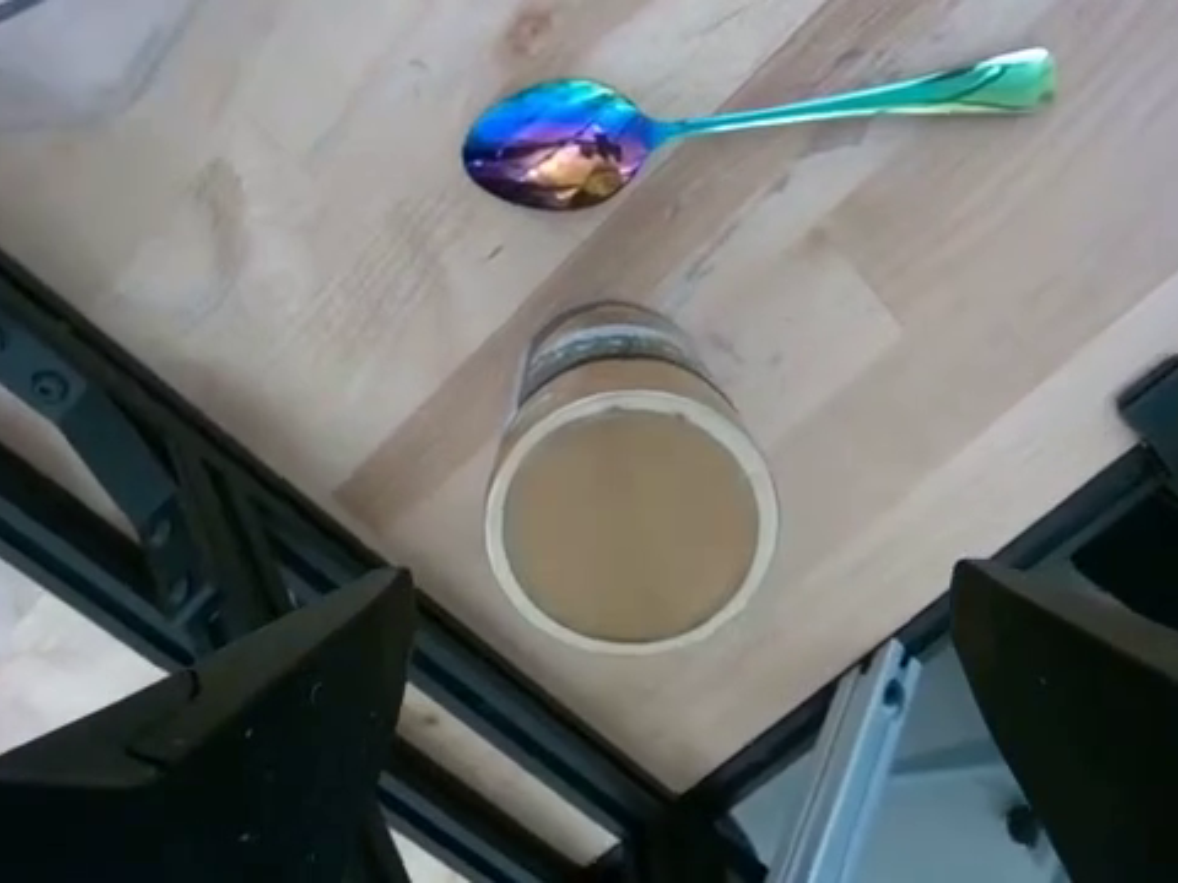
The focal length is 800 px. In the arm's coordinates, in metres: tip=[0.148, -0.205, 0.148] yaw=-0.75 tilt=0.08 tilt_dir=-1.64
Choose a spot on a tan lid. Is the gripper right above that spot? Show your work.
Tan lid: at (627, 501)
Spot straight below the gripper: (645, 455)
Offset right in the picture ~ -0.003 m
Offset up in the picture ~ -0.010 m
Picture right, in the arm's axes = (cos(yaw), sin(yaw)) = (cos(-0.75), sin(-0.75)) = (0.732, -0.682)
Picture up, in the arm's axes = (-sin(yaw), cos(yaw)) = (0.682, 0.732)
Move = offset right * picture right + offset up * picture up = -0.003 * (0.732, -0.682) + (-0.010) * (0.682, 0.732) = (-0.009, -0.005) m
Goal = tip + move = (0.148, -0.205) + (-0.009, -0.005) = (0.139, -0.210) m
Length of the move = sqrt((-0.009)**2 + (-0.005)**2) = 0.010 m
Lined up (within 0.02 m)? 0.010 < 0.02, so yes
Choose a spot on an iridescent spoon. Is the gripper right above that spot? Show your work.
Iridescent spoon: at (744, 118)
Spot straight below the gripper: (645, 455)
Offset right in the picture ~ 0.037 m
Offset up in the picture ~ 0.058 m
Picture right, in the arm's axes = (cos(yaw), sin(yaw)) = (cos(-0.75), sin(-0.75)) = (0.732, -0.682)
Picture up, in the arm's axes = (-sin(yaw), cos(yaw)) = (0.682, 0.732)
Move = offset right * picture right + offset up * picture up = 0.037 * (0.732, -0.682) + 0.058 * (0.682, 0.732) = (0.067, 0.017) m
Goal = tip + move = (0.148, -0.205) + (0.067, 0.017) = (0.215, -0.188) m
Length of the move = sqrt(0.067**2 + 0.017**2) = 0.069 m
Lined up (within 0.02 m)? 0.069 >= 0.02, so no
